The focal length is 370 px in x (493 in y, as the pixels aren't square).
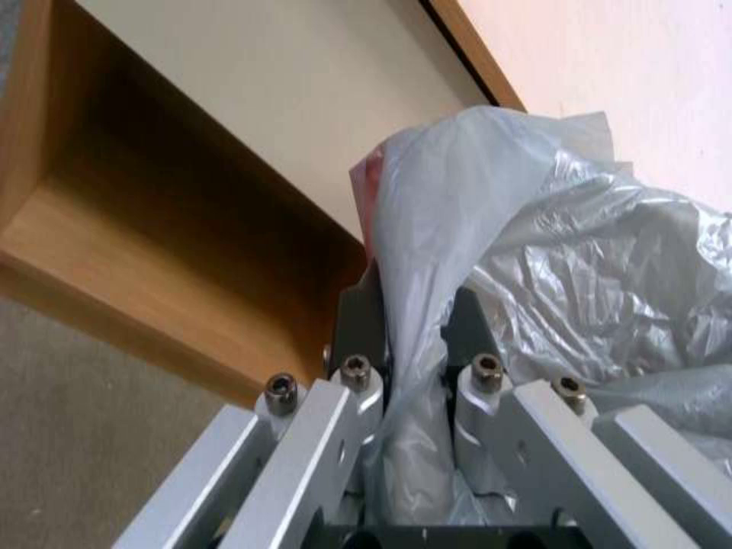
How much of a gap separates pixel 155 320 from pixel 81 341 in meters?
0.081

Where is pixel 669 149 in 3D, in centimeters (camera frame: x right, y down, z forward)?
(61.9, -19.0, 75.3)

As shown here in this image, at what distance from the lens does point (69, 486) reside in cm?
34.5

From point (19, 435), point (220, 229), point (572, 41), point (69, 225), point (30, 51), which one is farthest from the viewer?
point (572, 41)

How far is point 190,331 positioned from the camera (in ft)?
1.415

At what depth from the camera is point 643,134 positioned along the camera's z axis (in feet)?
2.391

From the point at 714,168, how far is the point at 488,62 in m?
0.848

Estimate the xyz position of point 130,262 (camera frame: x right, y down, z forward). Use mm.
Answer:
(-263, -9, 413)

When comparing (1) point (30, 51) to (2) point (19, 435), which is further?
(2) point (19, 435)

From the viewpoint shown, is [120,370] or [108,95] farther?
[108,95]

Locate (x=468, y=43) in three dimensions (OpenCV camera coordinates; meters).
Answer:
(0.068, -0.115, 0.247)

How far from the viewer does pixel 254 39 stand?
0.820ft

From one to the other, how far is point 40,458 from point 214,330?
0.587ft

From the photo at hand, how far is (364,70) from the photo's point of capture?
0.266m

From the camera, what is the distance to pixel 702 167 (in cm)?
78.2

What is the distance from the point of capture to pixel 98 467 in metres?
0.367

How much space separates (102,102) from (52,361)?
0.837 ft

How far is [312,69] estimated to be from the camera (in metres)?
0.263

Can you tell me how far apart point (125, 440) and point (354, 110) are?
1.152ft

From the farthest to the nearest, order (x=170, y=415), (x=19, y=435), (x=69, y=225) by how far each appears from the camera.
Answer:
(x=170, y=415), (x=69, y=225), (x=19, y=435)

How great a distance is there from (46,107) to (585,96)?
77.3cm

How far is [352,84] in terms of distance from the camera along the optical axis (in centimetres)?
27.1

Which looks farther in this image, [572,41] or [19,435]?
[572,41]
